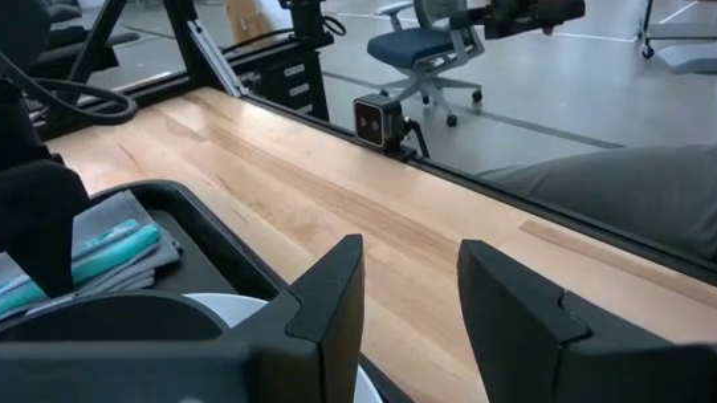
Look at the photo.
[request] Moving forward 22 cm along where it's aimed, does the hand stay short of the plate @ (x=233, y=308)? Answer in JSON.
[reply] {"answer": false}
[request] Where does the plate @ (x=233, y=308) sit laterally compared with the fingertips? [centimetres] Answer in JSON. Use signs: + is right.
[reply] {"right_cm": -8.4}
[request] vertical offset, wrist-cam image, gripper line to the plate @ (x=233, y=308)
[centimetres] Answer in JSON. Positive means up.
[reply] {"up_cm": -8.7}
